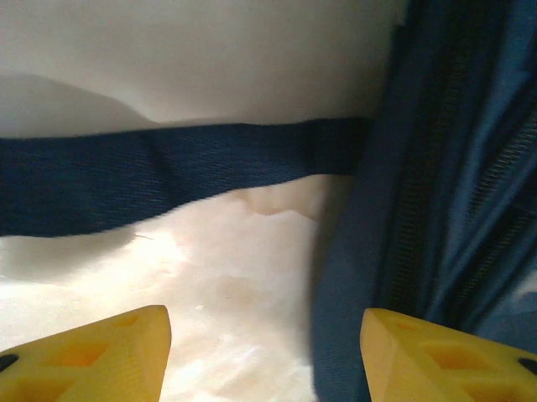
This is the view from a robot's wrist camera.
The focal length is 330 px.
**Question:** From the jaws, how far left or right is the strap at column 168, row 176?
[A] left: 2.9 cm
[B] right: 2.9 cm
**Answer:** [A]

**Question:** how far is the strap at column 168, row 176 off the gripper line vertically in the hand cam
[A] up: 3.6 cm
[B] down: 3.6 cm
**Answer:** [A]

**Question:** Along the gripper's forward direction, how far do the fingertips have left to the strap at column 168, row 176?
[A] 2.2 cm
[B] 3.2 cm
**Answer:** [A]

